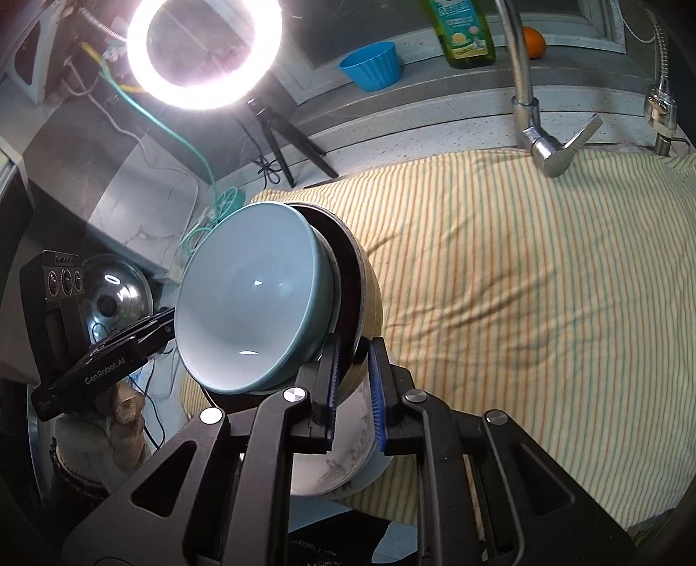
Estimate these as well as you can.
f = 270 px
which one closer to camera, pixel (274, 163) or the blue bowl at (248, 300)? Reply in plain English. The blue bowl at (248, 300) is nearer the lens.
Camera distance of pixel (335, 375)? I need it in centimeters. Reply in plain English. Maybe 9.1 centimetres.
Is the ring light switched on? Yes, it is lit.
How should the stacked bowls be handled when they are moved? They should be gripped firmly by the rim and kept steady so that none of them slips or breaks.
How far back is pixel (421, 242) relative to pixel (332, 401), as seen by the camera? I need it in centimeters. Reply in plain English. The gap is 20.7 centimetres.
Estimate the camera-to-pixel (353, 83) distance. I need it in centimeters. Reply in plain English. I'd say 46.3 centimetres.
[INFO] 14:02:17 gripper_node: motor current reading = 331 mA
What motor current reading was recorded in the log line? 331 mA
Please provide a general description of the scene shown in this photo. The photo shows a kitchen counter covered with a striped cloth, with a metal faucet and a windowsill behind it. A gripper is positioned at a stack of bowls, and a second gripper device is visible on the left. A lit ring light on a tripod stands near the window.
